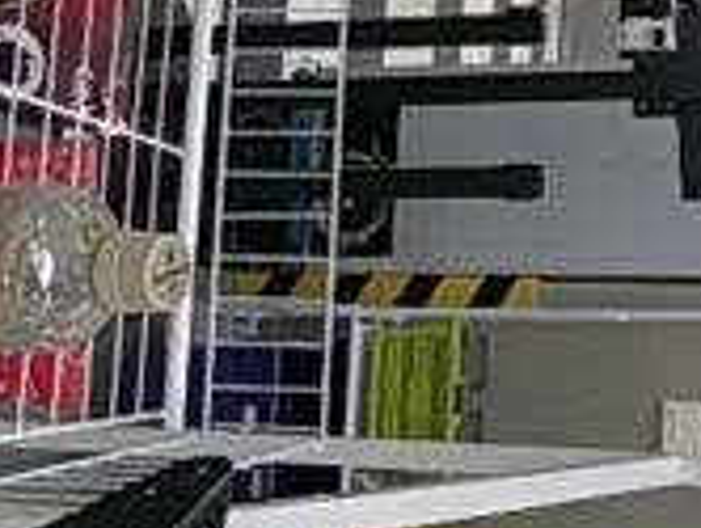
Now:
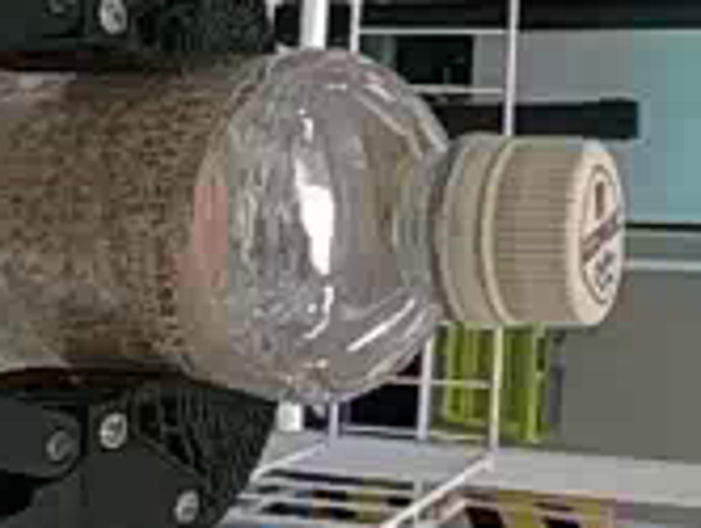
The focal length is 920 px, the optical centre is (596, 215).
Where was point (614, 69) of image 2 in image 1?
[520, 136]
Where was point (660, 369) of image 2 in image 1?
[576, 412]
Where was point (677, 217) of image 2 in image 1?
[590, 270]
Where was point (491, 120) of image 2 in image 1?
[408, 183]
